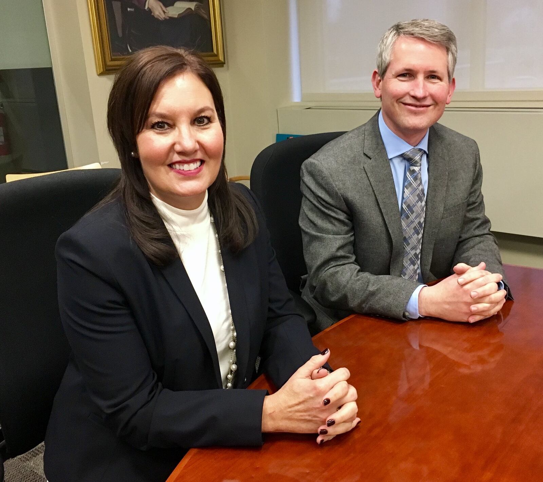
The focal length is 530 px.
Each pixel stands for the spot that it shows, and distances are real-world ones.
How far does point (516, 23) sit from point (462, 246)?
147cm

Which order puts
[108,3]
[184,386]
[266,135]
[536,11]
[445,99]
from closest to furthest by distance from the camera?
1. [184,386]
2. [445,99]
3. [536,11]
4. [108,3]
5. [266,135]

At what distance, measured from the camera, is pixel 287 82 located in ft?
12.0

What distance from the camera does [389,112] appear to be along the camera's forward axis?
64.5 inches

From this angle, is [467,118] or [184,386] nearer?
[184,386]

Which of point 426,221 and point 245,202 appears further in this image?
point 426,221

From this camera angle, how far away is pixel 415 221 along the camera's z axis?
1620 millimetres

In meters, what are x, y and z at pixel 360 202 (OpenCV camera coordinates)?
(0.27, -0.11, 1.57)

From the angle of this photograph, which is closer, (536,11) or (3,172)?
(536,11)

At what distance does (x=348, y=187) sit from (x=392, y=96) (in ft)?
1.07

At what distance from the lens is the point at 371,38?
320 centimetres

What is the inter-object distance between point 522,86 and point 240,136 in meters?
1.98

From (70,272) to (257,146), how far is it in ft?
9.58

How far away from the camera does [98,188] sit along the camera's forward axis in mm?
1256

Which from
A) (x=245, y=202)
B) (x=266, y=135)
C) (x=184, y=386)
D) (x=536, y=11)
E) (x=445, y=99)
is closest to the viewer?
(x=184, y=386)

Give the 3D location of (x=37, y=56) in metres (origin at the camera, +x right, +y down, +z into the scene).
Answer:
(-1.36, -1.07, 3.06)

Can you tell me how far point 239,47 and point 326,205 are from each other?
8.10ft

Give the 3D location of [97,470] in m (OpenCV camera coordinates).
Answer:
(-0.35, 0.46, 1.06)

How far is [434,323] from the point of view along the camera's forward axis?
1.29 meters

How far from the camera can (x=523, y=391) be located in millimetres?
1001

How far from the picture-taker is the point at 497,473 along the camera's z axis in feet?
2.65

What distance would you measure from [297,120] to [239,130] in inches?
24.1

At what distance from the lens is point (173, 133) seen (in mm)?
1072
